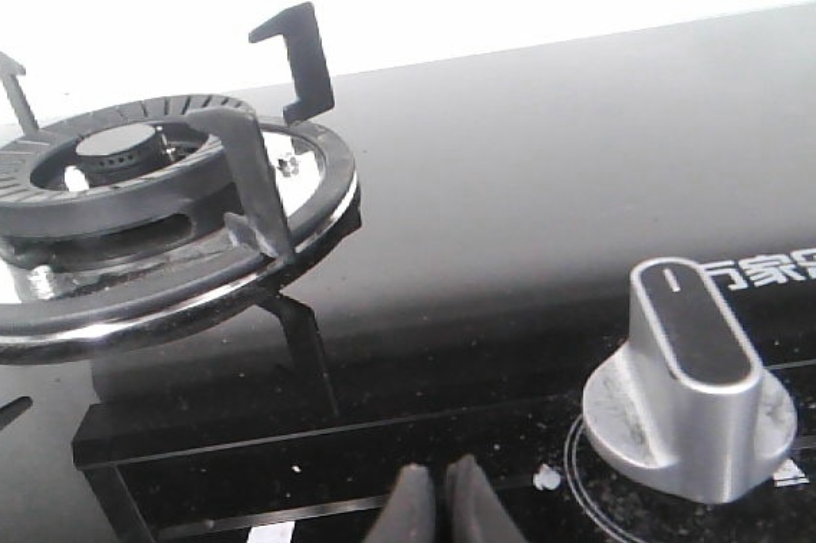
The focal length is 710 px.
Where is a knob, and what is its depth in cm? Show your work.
Location: (691, 379)
Edges: (629, 328), (743, 496)
Span in pixels = √((743 - 629)² + (496 - 328)²) = 203 px
Real span ≈ 4.0 cm
Distance from the camera = focal length · real span / span in pixels = 710 · 4.0 / 203 = 14.0 cm
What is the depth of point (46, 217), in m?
0.267
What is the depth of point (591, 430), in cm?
15.0
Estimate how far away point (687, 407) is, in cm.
13.0
